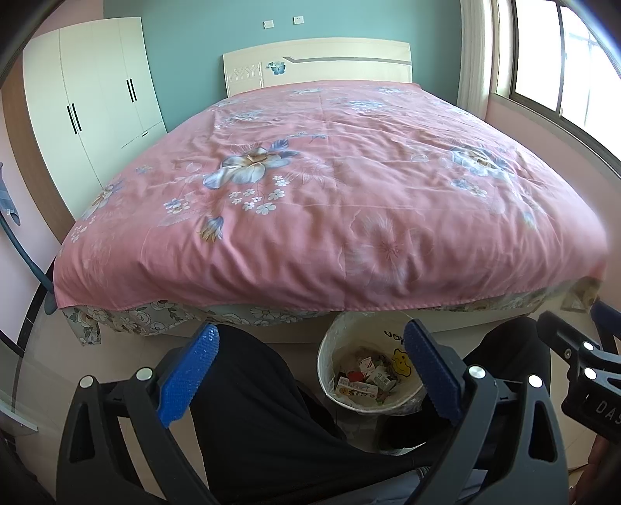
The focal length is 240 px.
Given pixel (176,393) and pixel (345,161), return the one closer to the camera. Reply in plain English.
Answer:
Pretty sure it's pixel (176,393).
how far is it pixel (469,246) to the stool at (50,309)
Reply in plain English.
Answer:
I don't see any stool in this image.
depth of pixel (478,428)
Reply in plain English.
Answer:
The depth is 4.0cm.
